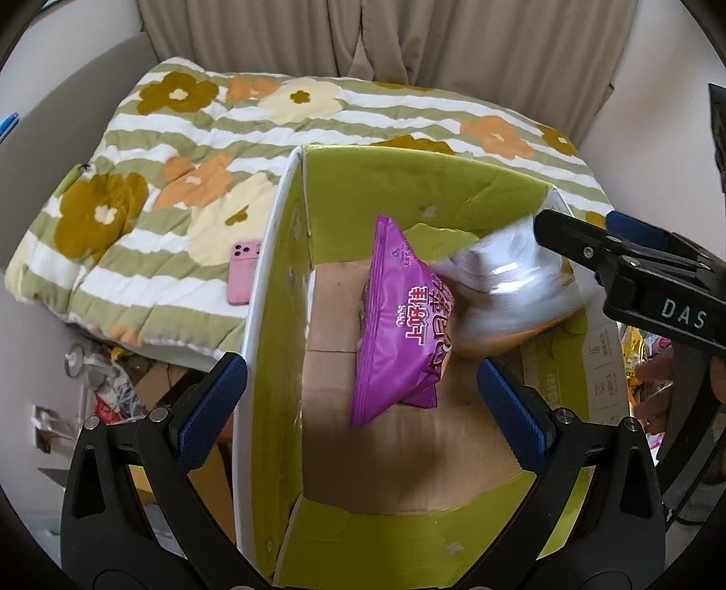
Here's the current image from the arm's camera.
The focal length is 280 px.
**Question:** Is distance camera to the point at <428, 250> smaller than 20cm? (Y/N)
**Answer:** N

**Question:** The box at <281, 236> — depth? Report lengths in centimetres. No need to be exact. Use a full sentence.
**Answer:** The box at <281, 236> appears at a camera distance of 16cm.

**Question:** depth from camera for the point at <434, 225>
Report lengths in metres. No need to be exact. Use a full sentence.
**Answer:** The range from the camera to the point at <434, 225> is 0.27m.

